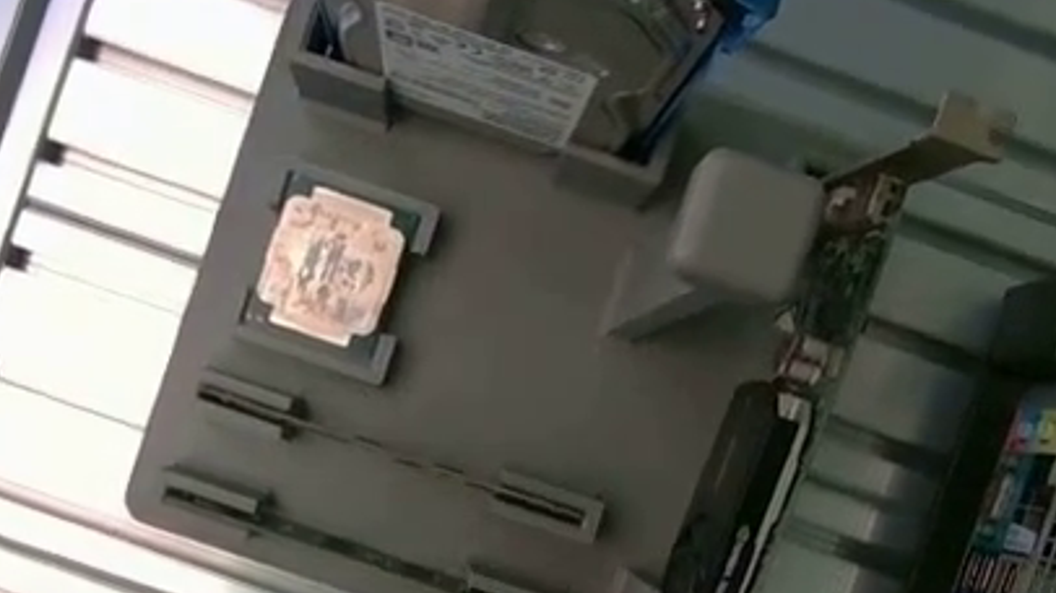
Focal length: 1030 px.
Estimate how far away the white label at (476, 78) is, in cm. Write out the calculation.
Real span ≈ 6.2 cm
Edge pixels: (380, 45), (581, 115)
Span in pixels = √((581 − 380)² + (115 − 45)²) = 213 px
Depth = focal length × real span / span in pixels = 1030 × 6.2 / 213 = 30.0 cm
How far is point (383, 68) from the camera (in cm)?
32.0
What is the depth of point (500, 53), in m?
0.273
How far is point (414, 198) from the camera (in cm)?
36.1
